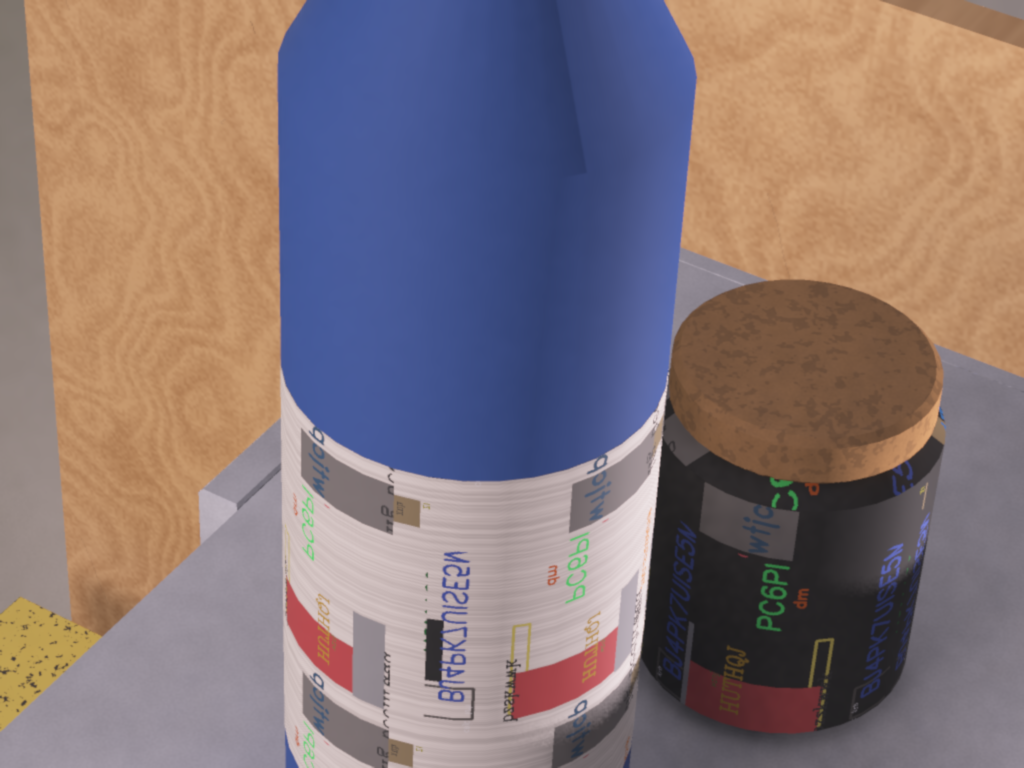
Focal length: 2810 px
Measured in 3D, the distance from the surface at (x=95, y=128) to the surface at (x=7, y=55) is 237.1 cm.
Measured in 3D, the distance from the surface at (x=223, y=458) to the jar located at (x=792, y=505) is 81.2 cm.
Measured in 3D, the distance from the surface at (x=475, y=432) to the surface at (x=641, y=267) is 5.0 cm.
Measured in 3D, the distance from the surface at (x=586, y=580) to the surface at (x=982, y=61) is 52.8 cm.
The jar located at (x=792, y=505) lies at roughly 70.8 cm from the camera.
